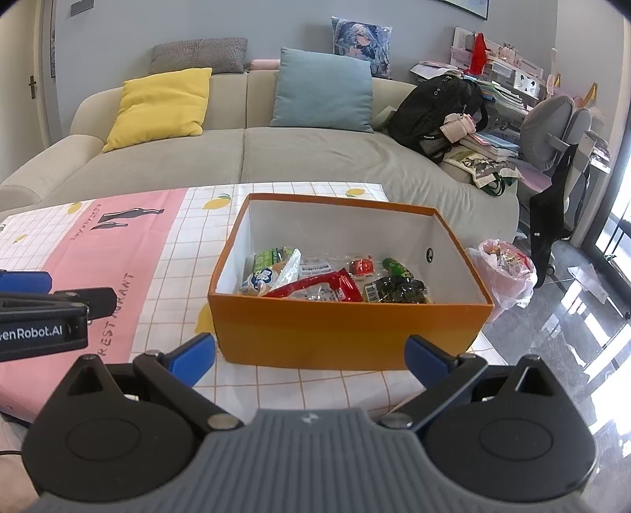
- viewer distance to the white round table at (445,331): Can't see any white round table
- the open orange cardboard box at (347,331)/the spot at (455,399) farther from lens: The open orange cardboard box at (347,331)
